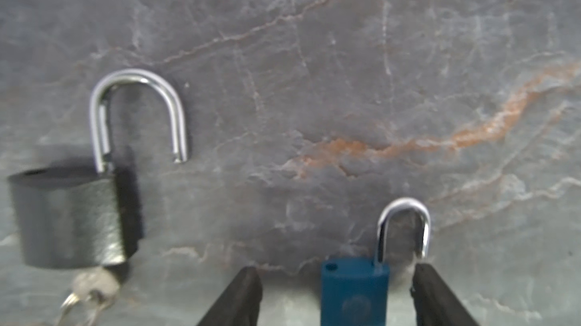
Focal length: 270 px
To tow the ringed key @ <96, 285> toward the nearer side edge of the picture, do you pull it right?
no
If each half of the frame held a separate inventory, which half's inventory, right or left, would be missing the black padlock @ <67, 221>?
right
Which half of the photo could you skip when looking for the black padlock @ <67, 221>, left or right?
right
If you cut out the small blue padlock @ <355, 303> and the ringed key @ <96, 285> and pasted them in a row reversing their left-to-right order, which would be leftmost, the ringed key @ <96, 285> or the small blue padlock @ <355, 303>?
the small blue padlock
